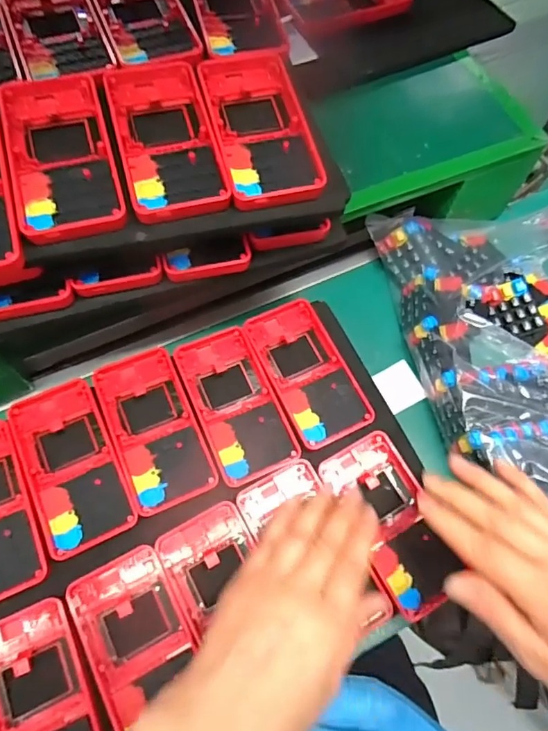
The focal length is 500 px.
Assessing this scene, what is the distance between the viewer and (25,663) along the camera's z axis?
303mm

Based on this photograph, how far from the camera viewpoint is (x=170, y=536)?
345mm

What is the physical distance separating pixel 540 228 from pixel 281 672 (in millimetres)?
492

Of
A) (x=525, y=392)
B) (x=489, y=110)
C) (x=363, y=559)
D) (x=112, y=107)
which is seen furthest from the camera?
(x=489, y=110)

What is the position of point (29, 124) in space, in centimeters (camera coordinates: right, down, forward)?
(-16.4, -16.1, 33.1)

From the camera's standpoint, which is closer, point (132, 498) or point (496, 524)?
point (496, 524)

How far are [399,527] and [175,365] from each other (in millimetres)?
209

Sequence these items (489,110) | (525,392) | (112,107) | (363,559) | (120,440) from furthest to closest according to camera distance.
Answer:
(489,110), (525,392), (120,440), (112,107), (363,559)

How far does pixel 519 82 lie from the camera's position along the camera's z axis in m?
0.73

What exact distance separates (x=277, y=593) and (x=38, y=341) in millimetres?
308

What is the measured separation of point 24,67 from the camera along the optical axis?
35.1 centimetres

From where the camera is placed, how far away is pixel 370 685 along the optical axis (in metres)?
0.47

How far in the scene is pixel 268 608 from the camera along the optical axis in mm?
268

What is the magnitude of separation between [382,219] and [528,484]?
0.909 ft

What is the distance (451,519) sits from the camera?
1.004 ft

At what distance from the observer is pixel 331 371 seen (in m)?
0.41

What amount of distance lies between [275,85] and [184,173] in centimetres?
10.5

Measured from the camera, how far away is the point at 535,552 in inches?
10.91

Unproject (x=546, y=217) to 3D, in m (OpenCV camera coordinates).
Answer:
(0.295, -0.160, 0.536)

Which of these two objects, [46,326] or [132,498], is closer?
[132,498]

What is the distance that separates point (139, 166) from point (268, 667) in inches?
11.77

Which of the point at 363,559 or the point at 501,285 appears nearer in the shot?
the point at 363,559

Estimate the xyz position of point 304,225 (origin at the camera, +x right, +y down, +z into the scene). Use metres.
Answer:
(0.023, -0.104, 0.366)
